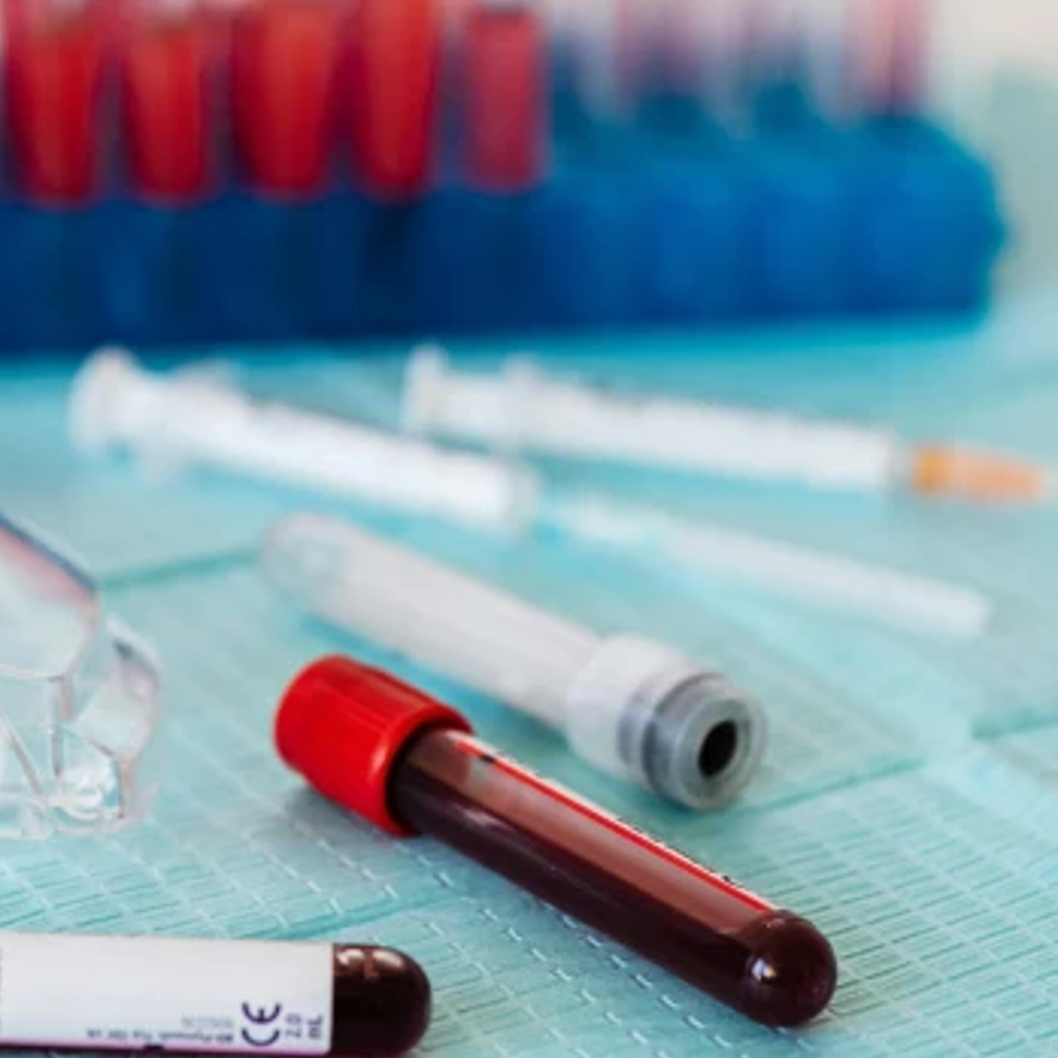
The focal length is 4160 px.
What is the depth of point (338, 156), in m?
0.622
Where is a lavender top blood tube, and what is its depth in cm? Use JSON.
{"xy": [13, 986], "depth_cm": 44.3}
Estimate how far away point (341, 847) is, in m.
0.477
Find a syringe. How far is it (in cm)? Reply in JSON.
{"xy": [471, 495], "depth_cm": 55.4}
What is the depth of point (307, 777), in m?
0.488
